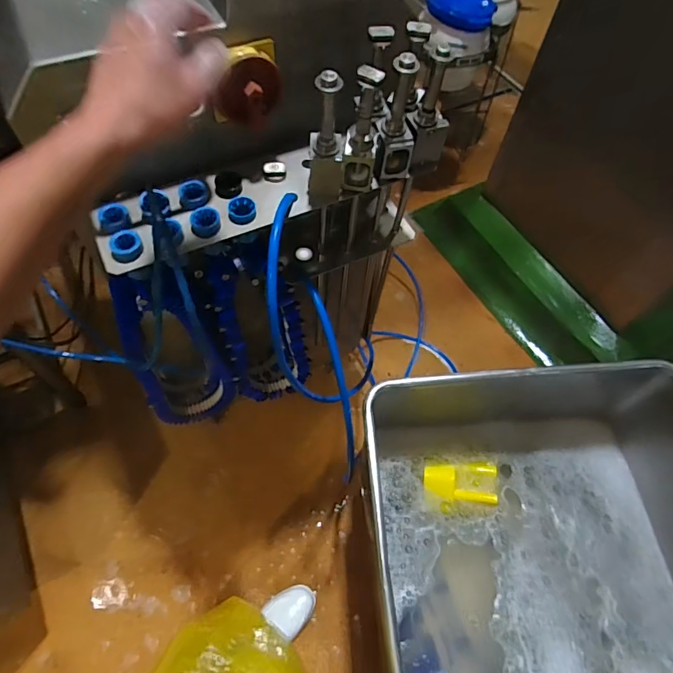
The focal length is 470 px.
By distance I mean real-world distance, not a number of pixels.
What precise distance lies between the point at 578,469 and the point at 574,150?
1148mm

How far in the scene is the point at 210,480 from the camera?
1.443 meters

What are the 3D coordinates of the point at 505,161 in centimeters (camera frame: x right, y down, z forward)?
(67.9, -70.4, 187.4)

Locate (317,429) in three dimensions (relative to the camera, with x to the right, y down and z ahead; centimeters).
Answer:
(-6.1, 30.0, 149.9)

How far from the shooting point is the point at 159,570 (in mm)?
1307

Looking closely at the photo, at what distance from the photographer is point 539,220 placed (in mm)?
1883

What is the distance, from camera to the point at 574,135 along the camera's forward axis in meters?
1.631

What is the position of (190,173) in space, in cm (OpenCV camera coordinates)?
(-19.2, -21.4, 61.3)

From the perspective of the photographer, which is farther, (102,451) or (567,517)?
(102,451)

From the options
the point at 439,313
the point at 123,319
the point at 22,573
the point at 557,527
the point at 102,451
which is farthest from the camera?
the point at 439,313

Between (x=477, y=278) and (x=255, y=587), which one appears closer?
(x=255, y=587)

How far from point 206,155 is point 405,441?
2.891ft

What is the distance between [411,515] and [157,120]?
0.967 m

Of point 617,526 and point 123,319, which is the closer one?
point 123,319

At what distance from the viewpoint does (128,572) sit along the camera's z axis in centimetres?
129.3

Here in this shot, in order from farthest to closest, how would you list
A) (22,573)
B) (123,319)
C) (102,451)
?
(102,451) → (22,573) → (123,319)

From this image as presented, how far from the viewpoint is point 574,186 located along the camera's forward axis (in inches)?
67.58

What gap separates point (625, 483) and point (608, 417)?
160 millimetres

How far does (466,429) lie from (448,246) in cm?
103.0

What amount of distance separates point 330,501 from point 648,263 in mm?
1319

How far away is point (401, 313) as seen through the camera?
6.122ft

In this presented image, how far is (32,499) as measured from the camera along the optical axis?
4.662 feet

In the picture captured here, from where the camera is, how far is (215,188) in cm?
64.2
